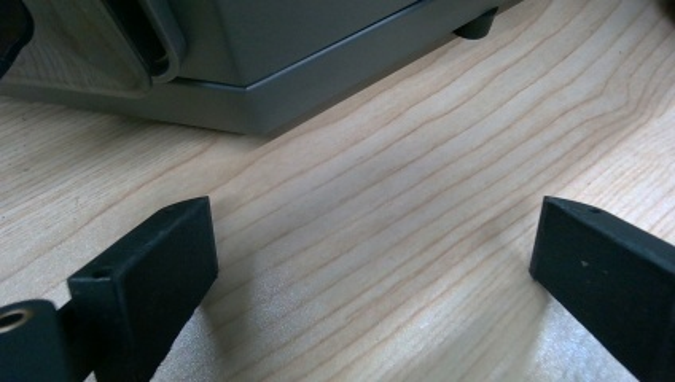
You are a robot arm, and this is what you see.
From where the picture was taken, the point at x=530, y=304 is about 0.123 m away.
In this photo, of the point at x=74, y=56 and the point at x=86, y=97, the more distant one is the point at x=86, y=97.
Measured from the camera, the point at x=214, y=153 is 0.152 m away.
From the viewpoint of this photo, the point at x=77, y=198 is 0.142 m away.
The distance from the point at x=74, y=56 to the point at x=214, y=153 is 0.061 m.
